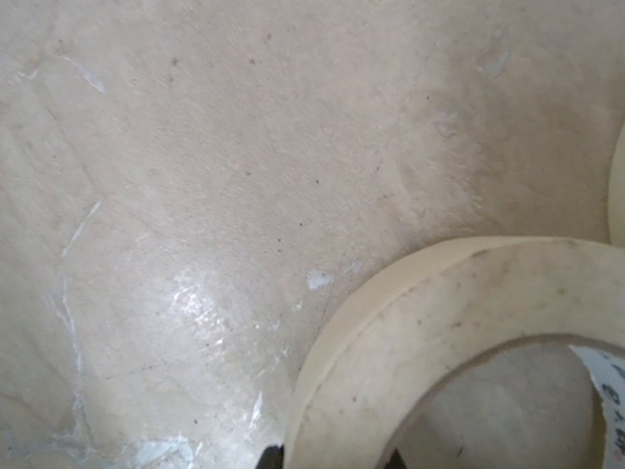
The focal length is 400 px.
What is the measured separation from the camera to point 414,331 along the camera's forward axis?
77mm

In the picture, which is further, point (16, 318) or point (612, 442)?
point (16, 318)

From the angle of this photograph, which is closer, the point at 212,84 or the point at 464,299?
the point at 464,299

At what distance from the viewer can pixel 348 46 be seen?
0.130 m

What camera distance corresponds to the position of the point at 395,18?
0.129 metres

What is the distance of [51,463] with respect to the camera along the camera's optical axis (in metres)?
0.137

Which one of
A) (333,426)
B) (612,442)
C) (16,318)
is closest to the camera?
(333,426)

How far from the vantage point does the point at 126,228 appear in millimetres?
135

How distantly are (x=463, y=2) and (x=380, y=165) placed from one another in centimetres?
5.5

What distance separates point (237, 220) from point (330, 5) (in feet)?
0.236

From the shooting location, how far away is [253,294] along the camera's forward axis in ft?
0.431

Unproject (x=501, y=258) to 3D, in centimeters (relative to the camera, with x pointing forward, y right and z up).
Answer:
(7.8, 3.8, -0.5)

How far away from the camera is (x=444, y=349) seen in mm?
77

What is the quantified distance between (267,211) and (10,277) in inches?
3.50

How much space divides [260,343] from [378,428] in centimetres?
6.2

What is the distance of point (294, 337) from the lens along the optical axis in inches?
5.12

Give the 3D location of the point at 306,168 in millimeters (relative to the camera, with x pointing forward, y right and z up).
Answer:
(130, -2, 20)
